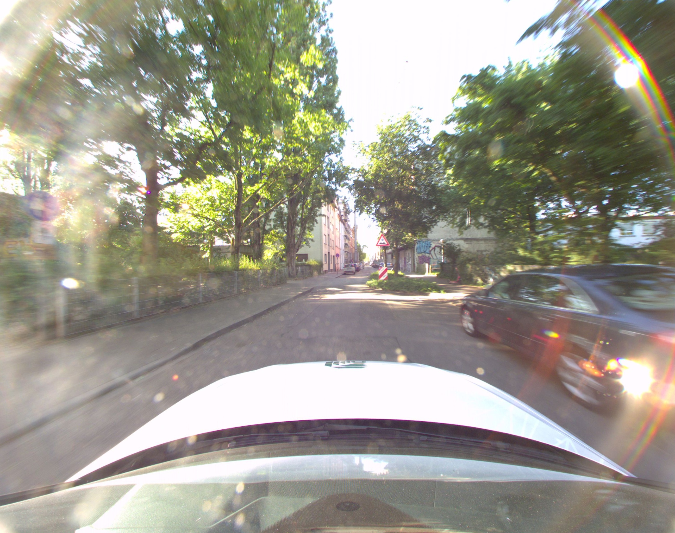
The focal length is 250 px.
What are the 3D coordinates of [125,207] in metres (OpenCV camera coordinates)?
(-24.35, -6.33, 28.34)

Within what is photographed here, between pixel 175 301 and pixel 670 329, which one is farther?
pixel 175 301

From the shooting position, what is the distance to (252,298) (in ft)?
35.9

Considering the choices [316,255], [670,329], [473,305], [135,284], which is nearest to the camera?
[670,329]

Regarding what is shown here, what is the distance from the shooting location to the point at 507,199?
13.7 metres

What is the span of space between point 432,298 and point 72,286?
1128cm

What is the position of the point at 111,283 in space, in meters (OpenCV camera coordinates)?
(-5.35, 0.42, 5.84)

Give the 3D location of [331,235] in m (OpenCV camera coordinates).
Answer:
(-1.86, -4.91, 42.15)

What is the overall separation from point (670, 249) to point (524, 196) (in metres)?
5.87

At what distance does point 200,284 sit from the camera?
998 centimetres

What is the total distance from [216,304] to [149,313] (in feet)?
7.62

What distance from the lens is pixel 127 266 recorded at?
713cm

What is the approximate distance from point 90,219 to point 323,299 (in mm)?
31823

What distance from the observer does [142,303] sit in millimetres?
6785

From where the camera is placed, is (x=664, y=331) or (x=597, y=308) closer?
(x=664, y=331)

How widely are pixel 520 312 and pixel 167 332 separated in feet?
22.7

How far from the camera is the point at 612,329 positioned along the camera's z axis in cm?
237

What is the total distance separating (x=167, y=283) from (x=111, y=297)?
5.66 feet

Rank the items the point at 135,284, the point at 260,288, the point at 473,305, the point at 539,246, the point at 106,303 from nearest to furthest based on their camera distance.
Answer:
the point at 473,305 → the point at 106,303 → the point at 135,284 → the point at 539,246 → the point at 260,288

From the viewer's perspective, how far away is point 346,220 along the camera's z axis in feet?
214

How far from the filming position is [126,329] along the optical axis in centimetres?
579

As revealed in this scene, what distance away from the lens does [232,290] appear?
11202mm

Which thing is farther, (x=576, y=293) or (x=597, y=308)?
(x=576, y=293)
